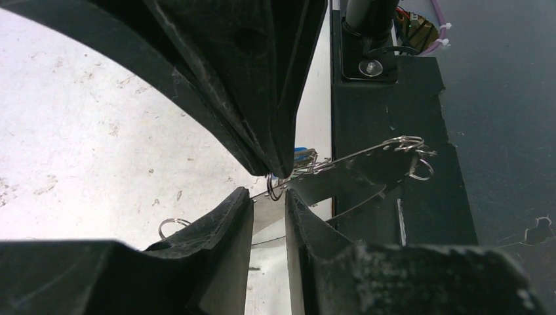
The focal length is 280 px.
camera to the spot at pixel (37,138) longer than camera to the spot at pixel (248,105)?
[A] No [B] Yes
[B] Yes
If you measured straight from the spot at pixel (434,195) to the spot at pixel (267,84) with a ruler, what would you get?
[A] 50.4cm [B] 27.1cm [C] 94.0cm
[B] 27.1cm
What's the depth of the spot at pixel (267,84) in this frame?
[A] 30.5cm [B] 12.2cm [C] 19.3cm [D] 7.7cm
[D] 7.7cm
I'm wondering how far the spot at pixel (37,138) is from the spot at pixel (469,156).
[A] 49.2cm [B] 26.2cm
[A] 49.2cm
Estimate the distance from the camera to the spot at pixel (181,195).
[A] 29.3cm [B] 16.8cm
[A] 29.3cm
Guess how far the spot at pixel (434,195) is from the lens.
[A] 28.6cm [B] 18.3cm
[A] 28.6cm
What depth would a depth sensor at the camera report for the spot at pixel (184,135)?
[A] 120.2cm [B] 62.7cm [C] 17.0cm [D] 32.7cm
[D] 32.7cm
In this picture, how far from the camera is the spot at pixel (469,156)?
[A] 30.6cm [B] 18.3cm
[A] 30.6cm
